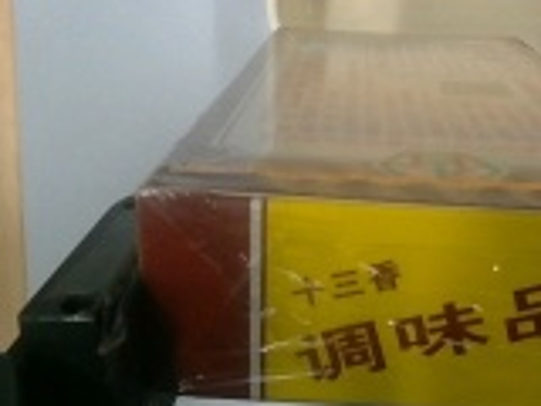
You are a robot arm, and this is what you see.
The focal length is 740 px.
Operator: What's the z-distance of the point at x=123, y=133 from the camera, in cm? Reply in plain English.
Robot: Measured from the camera, the point at x=123, y=133 is 31.3 cm away.
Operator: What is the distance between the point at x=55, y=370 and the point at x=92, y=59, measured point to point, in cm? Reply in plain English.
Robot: The Euclidean distance from the point at x=55, y=370 to the point at x=92, y=59 measures 25.2 cm.
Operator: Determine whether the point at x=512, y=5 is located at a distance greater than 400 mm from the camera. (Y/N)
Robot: N
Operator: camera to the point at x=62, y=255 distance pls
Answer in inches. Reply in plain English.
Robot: The point at x=62, y=255 lies at roughly 12.9 in from the camera.
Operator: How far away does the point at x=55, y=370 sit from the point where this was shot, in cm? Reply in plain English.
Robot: The point at x=55, y=370 appears at a camera distance of 7.2 cm.
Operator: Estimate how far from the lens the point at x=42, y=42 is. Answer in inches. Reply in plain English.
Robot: Looking through the camera, the point at x=42, y=42 is about 12.1 in away.
